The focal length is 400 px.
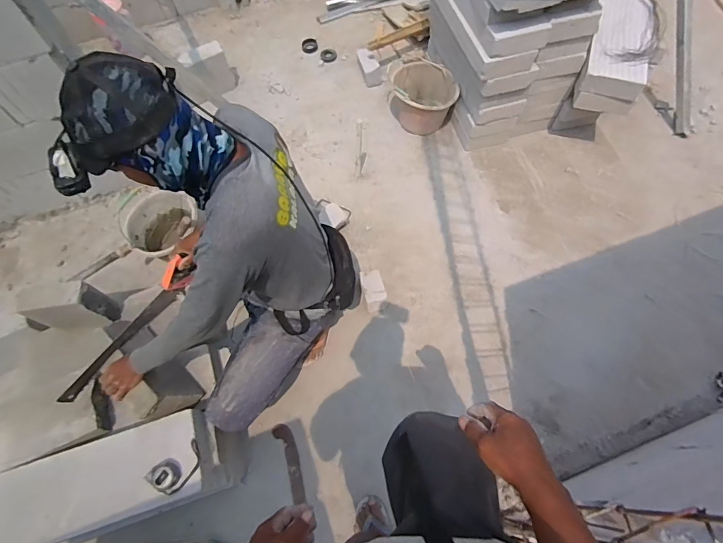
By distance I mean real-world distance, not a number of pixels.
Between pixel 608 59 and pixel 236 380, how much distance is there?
1.687m

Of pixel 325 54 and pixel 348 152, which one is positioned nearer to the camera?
pixel 348 152

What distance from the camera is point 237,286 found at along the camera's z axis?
32.76 inches

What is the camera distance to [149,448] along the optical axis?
41.32 inches

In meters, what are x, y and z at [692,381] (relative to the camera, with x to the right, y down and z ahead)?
(1.086, 0.359, 1.319)

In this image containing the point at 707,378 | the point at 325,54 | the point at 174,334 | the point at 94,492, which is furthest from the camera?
the point at 325,54

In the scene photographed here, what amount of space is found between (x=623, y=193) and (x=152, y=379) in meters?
1.876

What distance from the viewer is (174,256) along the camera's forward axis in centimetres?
104.3

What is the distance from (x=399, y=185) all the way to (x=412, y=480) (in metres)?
1.318

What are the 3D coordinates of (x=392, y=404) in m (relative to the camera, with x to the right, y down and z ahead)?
(0.102, 0.436, 1.321)

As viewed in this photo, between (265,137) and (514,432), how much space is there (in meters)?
0.730

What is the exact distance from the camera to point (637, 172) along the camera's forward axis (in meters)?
1.717

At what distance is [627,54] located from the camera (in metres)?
1.484

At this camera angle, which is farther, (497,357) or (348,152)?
(348,152)

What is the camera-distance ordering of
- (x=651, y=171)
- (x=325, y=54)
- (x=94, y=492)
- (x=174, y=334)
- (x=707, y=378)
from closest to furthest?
(x=174, y=334), (x=94, y=492), (x=707, y=378), (x=651, y=171), (x=325, y=54)

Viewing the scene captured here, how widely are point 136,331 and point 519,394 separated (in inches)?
47.36

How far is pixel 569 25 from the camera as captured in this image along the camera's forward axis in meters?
1.375

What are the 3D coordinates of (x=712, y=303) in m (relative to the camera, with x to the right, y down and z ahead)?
(1.277, 0.115, 1.466)

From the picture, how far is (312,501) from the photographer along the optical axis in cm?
123.2

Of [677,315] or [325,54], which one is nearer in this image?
[677,315]

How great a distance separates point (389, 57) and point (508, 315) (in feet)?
4.812

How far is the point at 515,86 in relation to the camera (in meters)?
1.526

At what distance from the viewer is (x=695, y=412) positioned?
49.77 inches
